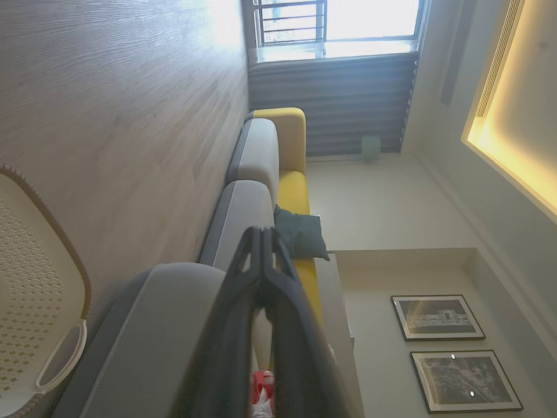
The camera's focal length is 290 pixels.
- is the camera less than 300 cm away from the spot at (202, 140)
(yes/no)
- yes
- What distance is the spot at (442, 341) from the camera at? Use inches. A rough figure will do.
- Close to 85 in.
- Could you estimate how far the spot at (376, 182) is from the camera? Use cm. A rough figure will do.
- About 342 cm from the camera.
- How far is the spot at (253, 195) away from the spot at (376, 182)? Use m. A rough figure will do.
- It comes to 2.13 m.
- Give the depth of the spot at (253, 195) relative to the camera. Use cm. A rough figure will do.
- Depth: 176 cm.
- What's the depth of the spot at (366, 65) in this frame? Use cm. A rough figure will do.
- Looks like 335 cm.
